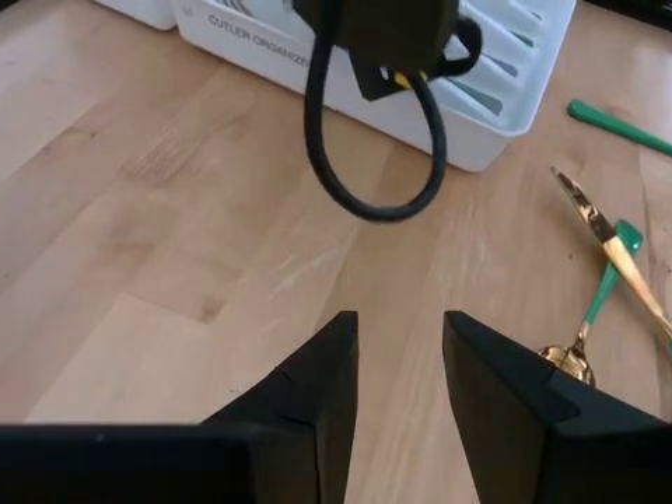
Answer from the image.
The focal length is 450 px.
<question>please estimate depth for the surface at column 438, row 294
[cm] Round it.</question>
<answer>Approximately 25 centimetres</answer>
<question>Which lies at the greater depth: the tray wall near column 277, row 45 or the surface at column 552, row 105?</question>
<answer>The surface at column 552, row 105</answer>
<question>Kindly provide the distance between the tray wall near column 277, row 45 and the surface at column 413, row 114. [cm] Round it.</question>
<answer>Approximately 10 centimetres</answer>
